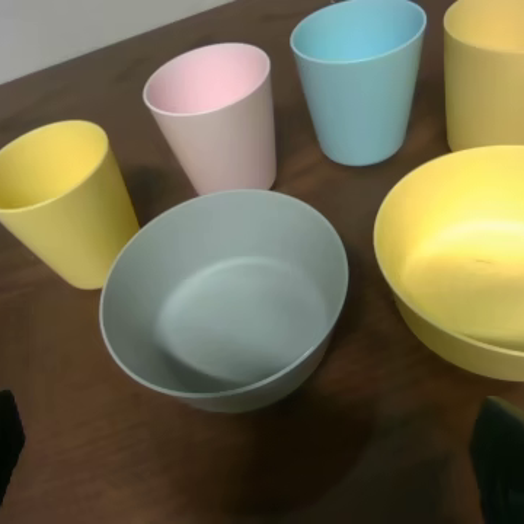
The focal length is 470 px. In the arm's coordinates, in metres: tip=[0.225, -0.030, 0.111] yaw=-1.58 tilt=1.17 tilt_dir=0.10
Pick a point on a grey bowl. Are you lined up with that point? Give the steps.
Grey bowl: at (224, 293)
Going straight down, the gripper lands: below the image
Offset right in the image ≈ -0.040 m
Offset up in the image ≈ 0.131 m
Image right, in the arm's axes = (cos(yaw), sin(yaw)) = (cos(-1.58), sin(-1.58)) = (-0.009, -1.000)
Image up, in the arm's axes = (-sin(yaw), cos(yaw)) = (1.000, -0.009)
Move = offset right × image right + offset up × image up = -0.040 × (-0.009, -1.000) + 0.131 × (1.000, -0.009) = (0.131, 0.039) m
Target = tip + move = (0.225, -0.030) + (0.131, 0.039) = (0.356, 0.009) m
Distance to move = √(0.131² + 0.039²) = 0.137 m
Lined up (within 0.02 m)? 0.137 ≥ 0.02, so no
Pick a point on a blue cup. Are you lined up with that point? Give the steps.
Blue cup: at (357, 37)
Going straight down, the gripper lands: below the image
Offset right in the image ≈ 0.063 m
Offset up in the image ≈ 0.271 m
Image right, in the arm's axes = (cos(yaw), sin(yaw)) = (cos(-1.58), sin(-1.58)) = (-0.009, -1.000)
Image up, in the arm's axes = (-sin(yaw), cos(yaw)) = (1.000, -0.009)
Move = offset right × image right + offset up × image up = 0.063 × (-0.009, -1.000) + 0.271 × (1.000, -0.009) = (0.270, -0.065) m
Target = tip + move = (0.225, -0.030) + (0.270, -0.065) = (0.495, -0.095) m
Distance to move = √(0.270² + (-0.065)²) = 0.278 m
Lined up (within 0.02 m)? 0.278 ≥ 0.02, so no
